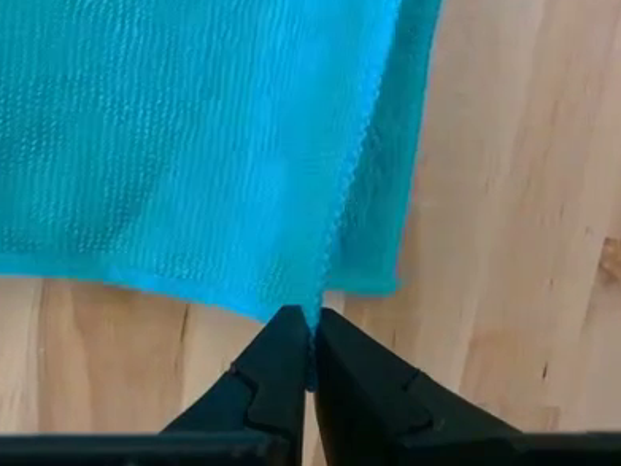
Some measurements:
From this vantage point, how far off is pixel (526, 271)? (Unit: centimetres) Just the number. 17.5
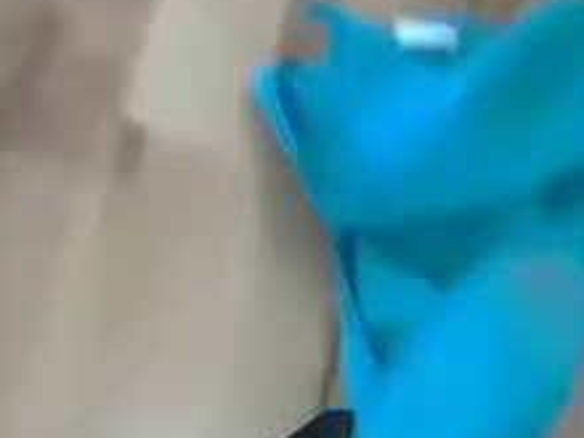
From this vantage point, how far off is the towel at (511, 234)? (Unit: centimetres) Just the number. 30.6
